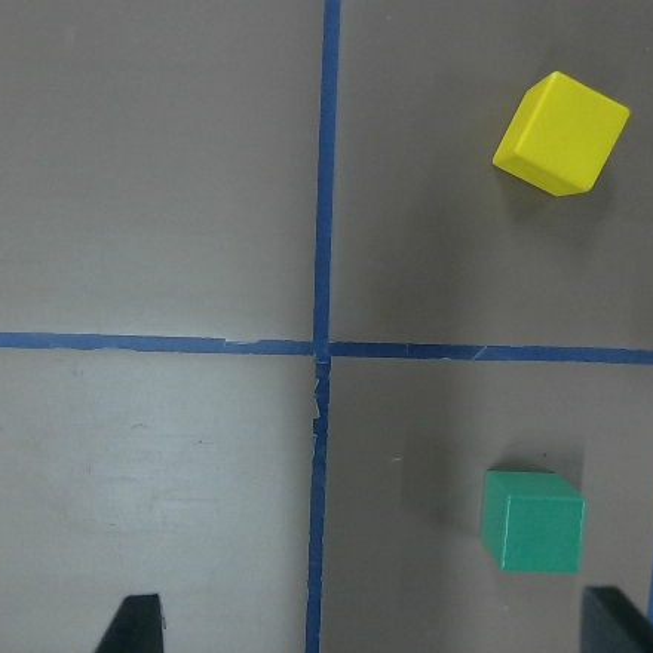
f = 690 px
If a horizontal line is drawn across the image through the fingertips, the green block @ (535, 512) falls above it.
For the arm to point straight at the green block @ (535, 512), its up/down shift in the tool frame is 7 cm down.
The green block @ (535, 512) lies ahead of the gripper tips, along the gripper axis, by 25 cm.
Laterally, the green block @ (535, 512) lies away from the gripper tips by 12 cm to the right.
